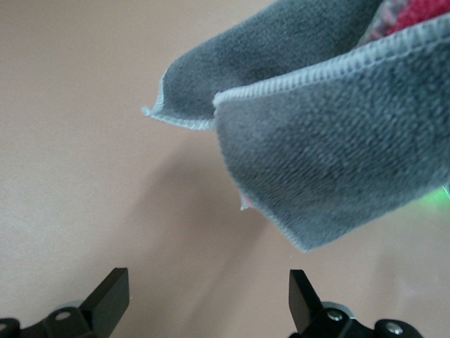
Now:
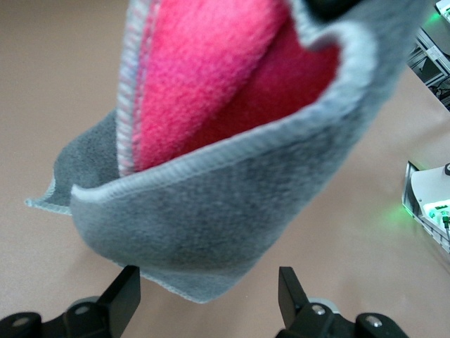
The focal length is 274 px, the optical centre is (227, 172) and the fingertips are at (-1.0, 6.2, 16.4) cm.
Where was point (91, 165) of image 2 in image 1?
[230, 69]
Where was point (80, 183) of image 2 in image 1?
[213, 90]
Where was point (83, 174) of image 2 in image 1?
[217, 80]
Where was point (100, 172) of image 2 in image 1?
[244, 76]
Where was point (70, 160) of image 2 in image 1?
[200, 66]
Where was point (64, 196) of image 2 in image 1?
[177, 111]
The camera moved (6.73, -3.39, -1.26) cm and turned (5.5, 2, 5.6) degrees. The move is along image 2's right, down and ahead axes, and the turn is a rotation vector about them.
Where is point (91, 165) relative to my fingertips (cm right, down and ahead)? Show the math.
Match in image 1: (230, 69)
Lens distortion: small
Without the rotation = (230, 69) rotated by (-5.5, -2, -5.6) degrees = (212, 99)
Parallax in x = 212 - 91 = 121 px
Pixels from centre = 212 - 227 = -15 px
Depth = (focal length · move right - pixels from centre · move ahead) / parallax = (274 · 6.73 - (-15) · (-1.26)) / 121 = (1844.02 - 18.9) / 121 = 1825.12 / 121 = 15.1 cm
Right of the camera = (x - centre x) · depth / focal length = (91 - 227) · 15.1 / 274 = -7.5 cm
Down from the camera = (y - centre y) · depth / focal length = (165 - 172) · 15.1 / 274 = -0.4 cm
Offset = (right, down, depth) - fingertips = (-7.5, -0.4, 15.1) - (-1.0, 6.2, 16.4) = (-6.5, -6.6, -1.3) cm
If I closed now, would that point be between the fingertips? no
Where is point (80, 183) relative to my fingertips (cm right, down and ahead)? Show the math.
Match in image 1: (213, 90)
Lens distortion: small
Without the rotation = (213, 90) rotated by (-5.5, -2, -5.6) degrees = (197, 120)
Parallax in x = 197 - 80 = 117 px
Pixels from centre = 197 - 227 = -30 px
Depth = (focal length · move right - pixels from centre · move ahead) / parallax = (274 · 6.73 - (-30) · (-1.26)) / 117 = (1844.02 - 37.8) / 117 = 1806.22 / 117 = 15.4 cm
Right of the camera = (x - centre x) · depth / focal length = (80 - 227) · 15.4 / 274 = -8.3 cm
Down from the camera = (y - centre y) · depth / focal length = (183 - 172) · 15.4 / 274 = 0.6 cm
Offset = (right, down, depth) - fingertips = (-8.3, 0.6, 15.4) - (-1.0, 6.2, 16.4) = (-7.3, -5.6, -1.0) cm
If I closed now, would that point be between the fingertips? no
